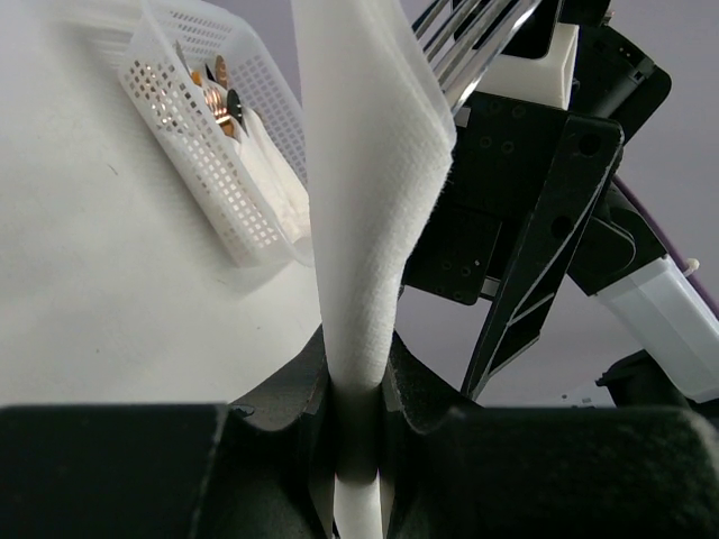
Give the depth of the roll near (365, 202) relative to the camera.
71mm
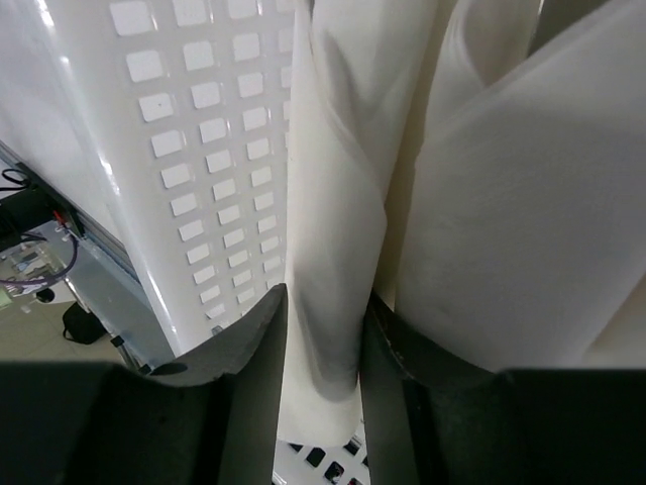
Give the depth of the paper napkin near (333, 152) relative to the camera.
86mm
